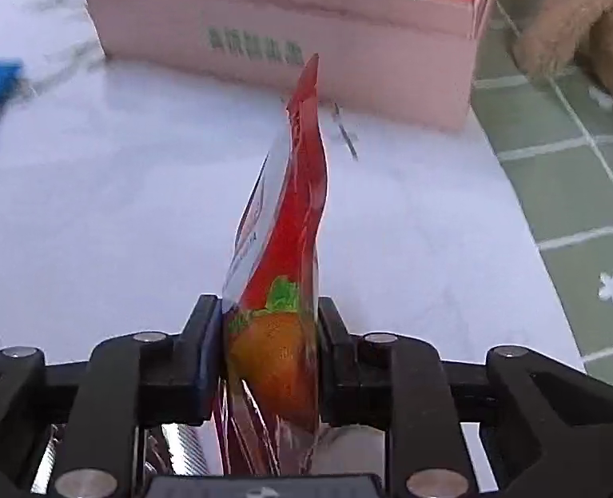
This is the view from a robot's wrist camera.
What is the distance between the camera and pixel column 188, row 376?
0.091 metres
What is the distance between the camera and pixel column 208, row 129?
0.270 metres
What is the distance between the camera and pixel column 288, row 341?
0.110 metres
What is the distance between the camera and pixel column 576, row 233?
0.225 metres
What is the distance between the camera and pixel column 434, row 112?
0.254 metres
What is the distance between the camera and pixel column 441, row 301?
0.213 metres
